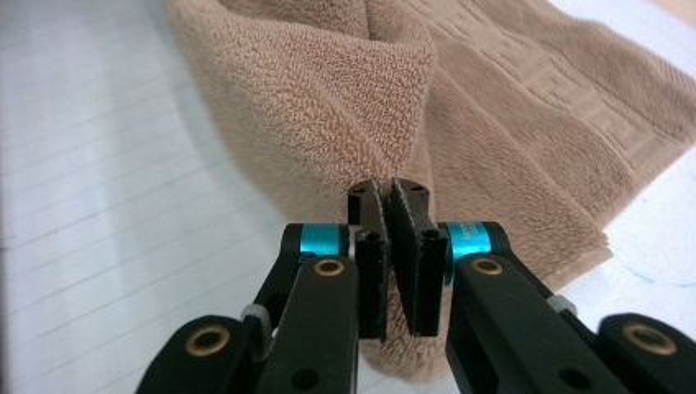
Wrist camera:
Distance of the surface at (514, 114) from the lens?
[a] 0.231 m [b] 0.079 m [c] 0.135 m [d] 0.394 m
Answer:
[a]
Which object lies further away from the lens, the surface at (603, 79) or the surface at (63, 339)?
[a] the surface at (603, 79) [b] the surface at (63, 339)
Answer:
[a]
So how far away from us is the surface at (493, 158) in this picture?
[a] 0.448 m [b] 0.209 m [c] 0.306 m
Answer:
[b]
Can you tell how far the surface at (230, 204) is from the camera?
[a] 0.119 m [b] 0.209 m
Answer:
[b]
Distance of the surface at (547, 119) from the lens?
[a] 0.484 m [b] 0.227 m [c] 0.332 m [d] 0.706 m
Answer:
[b]
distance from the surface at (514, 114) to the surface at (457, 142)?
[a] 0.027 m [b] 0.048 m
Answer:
[b]
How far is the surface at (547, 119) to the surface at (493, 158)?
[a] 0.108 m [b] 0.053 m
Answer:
[b]
